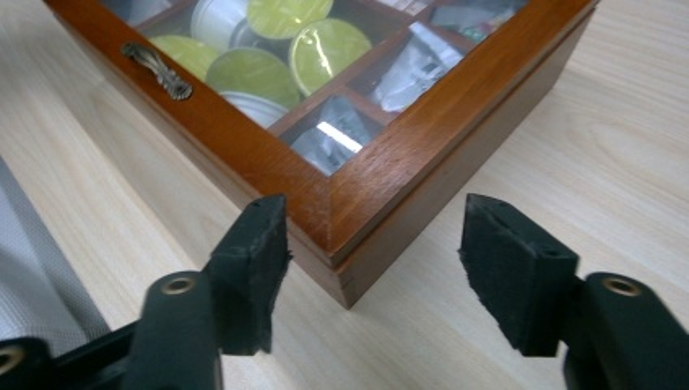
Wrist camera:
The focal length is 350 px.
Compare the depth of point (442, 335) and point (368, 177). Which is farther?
point (442, 335)

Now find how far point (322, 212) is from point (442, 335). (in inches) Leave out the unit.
3.3

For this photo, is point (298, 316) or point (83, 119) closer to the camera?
point (298, 316)

